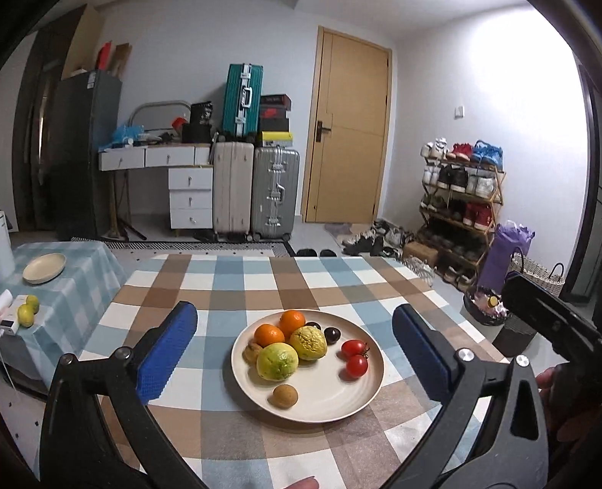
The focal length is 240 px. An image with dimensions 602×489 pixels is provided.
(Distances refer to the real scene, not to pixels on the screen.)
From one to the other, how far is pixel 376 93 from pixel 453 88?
3.151 feet

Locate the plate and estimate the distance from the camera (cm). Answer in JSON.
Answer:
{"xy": [362, 393], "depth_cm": 23.8}

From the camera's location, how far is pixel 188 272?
0.472m

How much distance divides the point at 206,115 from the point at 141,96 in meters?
0.890

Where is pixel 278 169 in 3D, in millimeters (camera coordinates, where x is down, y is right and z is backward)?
(-562, -170, -1691)

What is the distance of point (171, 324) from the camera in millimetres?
83

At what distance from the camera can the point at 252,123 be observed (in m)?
1.583

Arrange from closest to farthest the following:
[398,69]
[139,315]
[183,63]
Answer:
[139,315] → [183,63] → [398,69]

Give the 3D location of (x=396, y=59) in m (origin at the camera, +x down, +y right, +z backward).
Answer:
(-2.250, 1.205, -2.023)

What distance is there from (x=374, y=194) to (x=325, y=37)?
192.5 centimetres

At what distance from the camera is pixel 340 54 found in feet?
6.139

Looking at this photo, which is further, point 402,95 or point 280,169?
point 402,95

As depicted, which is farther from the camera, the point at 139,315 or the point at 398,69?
the point at 398,69

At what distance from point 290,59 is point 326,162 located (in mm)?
1178

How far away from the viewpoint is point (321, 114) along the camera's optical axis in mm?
2112

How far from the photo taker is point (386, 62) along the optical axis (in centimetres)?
202.7

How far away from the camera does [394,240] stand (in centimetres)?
206.3

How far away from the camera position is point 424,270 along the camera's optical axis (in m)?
1.392
